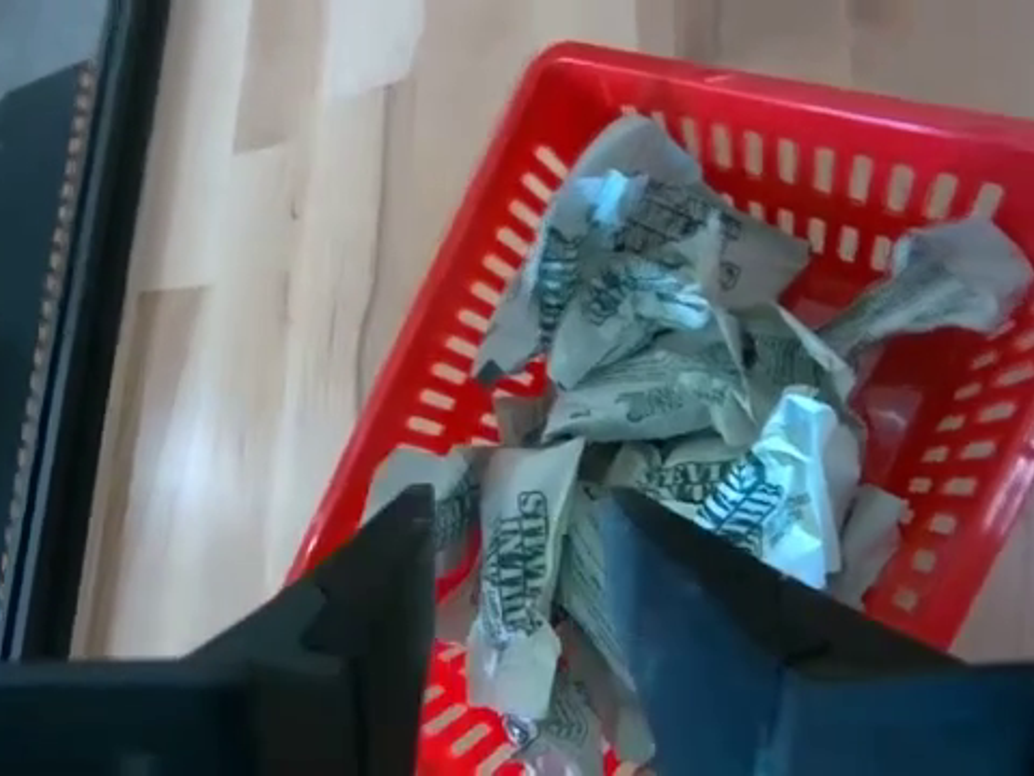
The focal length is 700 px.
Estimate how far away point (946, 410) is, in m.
0.14
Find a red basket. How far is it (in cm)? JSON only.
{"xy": [851, 164], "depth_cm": 13.0}
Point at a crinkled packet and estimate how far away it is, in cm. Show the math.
Position in the image: (526, 486)
Edge pixels: (504, 712), (534, 448)
Apparent span = √((534 − 504)² + (712 − 448)²) = 266 px
Actual span ≈ 5.6 cm
Distance from the camera = focal length × actual span / apparent span = 700 × 5.6 / 266 = 14.7 cm
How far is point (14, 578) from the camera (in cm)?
27.0
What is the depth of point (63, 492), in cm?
27.7
